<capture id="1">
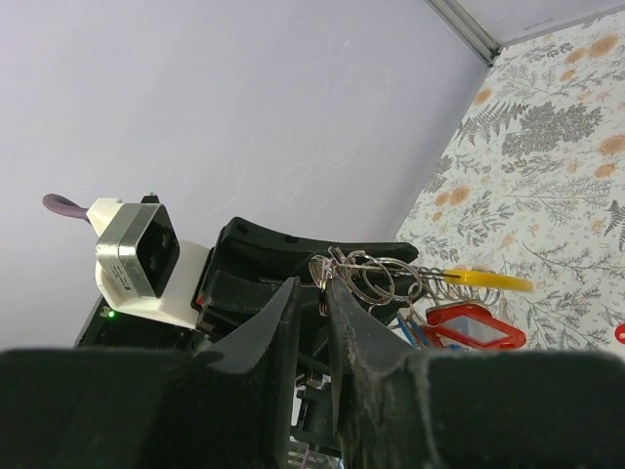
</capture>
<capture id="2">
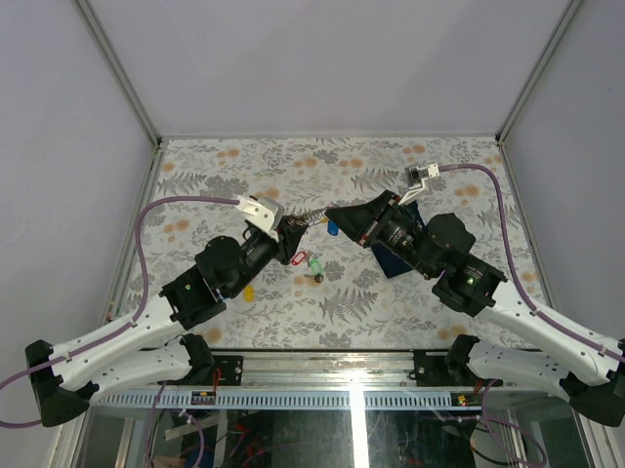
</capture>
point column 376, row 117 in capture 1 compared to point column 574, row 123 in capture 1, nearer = point column 574, row 123 in capture 1
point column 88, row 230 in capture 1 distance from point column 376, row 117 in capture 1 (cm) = 59
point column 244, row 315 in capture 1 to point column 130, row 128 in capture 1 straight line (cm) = 57
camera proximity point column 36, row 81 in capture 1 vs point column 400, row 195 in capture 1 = point column 36, row 81 in capture 1
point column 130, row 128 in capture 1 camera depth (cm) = 65
